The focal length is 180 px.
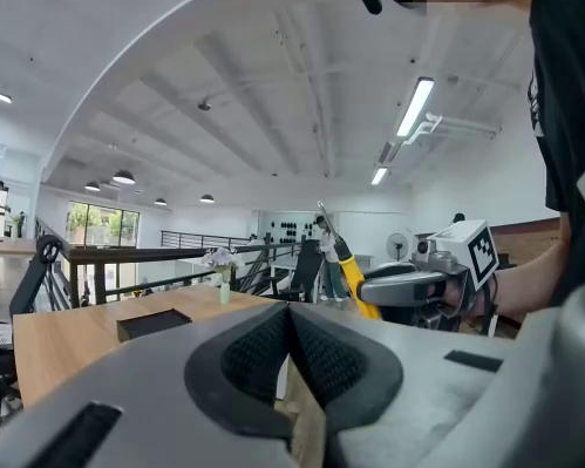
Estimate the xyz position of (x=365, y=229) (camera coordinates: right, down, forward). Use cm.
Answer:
(227.7, -12.4, 535.7)

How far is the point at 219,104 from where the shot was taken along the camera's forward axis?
274.0 cm

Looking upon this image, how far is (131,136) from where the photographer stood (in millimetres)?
3099

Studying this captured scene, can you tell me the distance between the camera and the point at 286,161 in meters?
4.77

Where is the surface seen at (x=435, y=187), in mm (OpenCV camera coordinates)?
(3736, -1142, 3817)

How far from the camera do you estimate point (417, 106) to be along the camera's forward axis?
5.256ft

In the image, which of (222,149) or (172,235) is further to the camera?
(172,235)

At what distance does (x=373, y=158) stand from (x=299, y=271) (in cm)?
384.8

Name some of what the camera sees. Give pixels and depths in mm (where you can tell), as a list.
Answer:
- container (152, 323): 520 mm
- screwdriver (348, 269)

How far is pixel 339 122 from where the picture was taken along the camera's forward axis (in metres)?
3.04

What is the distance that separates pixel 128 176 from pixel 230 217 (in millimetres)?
3530

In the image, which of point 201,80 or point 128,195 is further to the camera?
point 128,195

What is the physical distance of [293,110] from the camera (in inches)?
114.65

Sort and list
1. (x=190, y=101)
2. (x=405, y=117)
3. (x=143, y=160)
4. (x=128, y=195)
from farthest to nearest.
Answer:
1. (x=128, y=195)
2. (x=143, y=160)
3. (x=190, y=101)
4. (x=405, y=117)

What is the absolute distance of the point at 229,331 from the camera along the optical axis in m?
0.07

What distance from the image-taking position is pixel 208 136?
373.8 centimetres

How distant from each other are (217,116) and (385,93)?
3.25 m

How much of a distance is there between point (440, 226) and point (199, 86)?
5.95m
